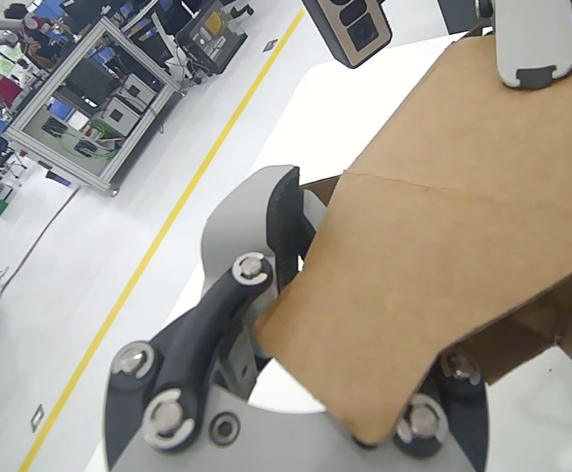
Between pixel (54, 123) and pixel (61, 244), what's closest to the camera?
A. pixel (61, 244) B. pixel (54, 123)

B

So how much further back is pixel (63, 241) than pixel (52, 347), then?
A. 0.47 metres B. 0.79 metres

B

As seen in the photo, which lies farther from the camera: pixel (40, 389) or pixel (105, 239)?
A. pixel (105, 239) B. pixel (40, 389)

A

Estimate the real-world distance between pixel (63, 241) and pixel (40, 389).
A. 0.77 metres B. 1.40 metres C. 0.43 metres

B

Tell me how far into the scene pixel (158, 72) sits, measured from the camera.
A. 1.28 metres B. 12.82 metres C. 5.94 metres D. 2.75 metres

D

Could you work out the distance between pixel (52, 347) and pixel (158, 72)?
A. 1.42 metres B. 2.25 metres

B

